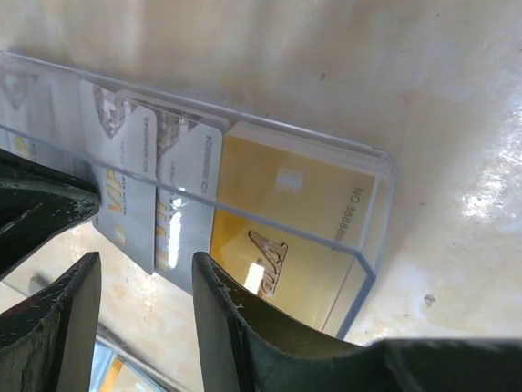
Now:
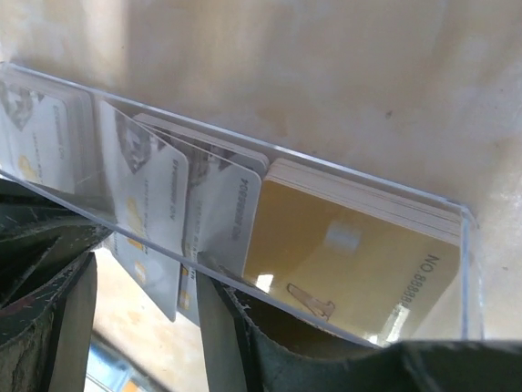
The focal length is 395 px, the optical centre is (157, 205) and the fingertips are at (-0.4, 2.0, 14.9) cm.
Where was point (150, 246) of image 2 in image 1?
[127, 206]
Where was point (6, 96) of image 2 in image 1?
[4, 78]
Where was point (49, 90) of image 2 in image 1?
[42, 72]
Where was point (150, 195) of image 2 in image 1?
[126, 157]
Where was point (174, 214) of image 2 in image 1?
[147, 169]
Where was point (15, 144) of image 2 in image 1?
[10, 123]
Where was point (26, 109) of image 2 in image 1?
[22, 90]
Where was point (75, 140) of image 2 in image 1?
[64, 118]
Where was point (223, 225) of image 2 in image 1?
[193, 181]
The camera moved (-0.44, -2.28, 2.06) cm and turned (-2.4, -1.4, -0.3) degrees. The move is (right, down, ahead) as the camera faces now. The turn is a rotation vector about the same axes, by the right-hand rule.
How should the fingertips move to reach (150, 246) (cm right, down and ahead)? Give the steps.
In image 1: (127, 206)
Lens distortion: small
Corrected for the turn = (127, 206) rotated by (2.4, 1.4, 0.3) degrees = (137, 189)
Disparity in y = 189 − 246 = -57 px
Pixels from centre = 189 − 205 = -16 px
Depth = (focal length × move down − pixels from centre × move ahead) ÷ disparity = (395 × (-2.28) − (-16) × 2.06) ÷ (-57) = (-900.6 − (-32.96)) ÷ (-57) = -867.64 ÷ (-57) = 15.2 cm
Right of the camera = (x − centre x) × depth ÷ focal length = (150 − 157) × 15.2 ÷ 395 = -0.3 cm
Down from the camera = (y − centre y) × depth ÷ focal length = (246 − 205) × 15.2 ÷ 395 = 1.6 cm
Offset = (right, down, depth) − fingertips = (-0.3, 1.6, 15.2) − (-0.4, 2.0, 14.9) = (0.1, -0.4, 0.3) cm
Would the fingertips close on that exact spot? maybe
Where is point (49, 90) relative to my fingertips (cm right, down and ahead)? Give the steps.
In image 1: (42, 72)
Lens distortion: small
Corrected for the turn = (42, 72) rotated by (2.4, 1.4, 0.3) degrees = (51, 54)
Disparity in y = 54 − 90 = -36 px
Pixels from centre = 54 − 205 = -151 px
Depth = (focal length × move down − pixels from centre × move ahead) ÷ disparity = (395 × (-2.28) − (-151) × 2.06) ÷ (-36) = (-900.6 − (-311.06)) ÷ (-36) = -589.54 ÷ (-36) = 16.4 cm
Right of the camera = (x − centre x) × depth ÷ focal length = (49 − 157) × 16.4 ÷ 395 = -4.5 cm
Down from the camera = (y − centre y) × depth ÷ focal length = (90 − 205) × 16.4 ÷ 395 = -4.8 cm
Offset = (right, down, depth) − fingertips = (-4.5, -4.8, 16.4) − (-0.4, 2.0, 14.9) = (-4.1, -6.8, 1.5) cm
Would the fingertips close on that exact spot? no
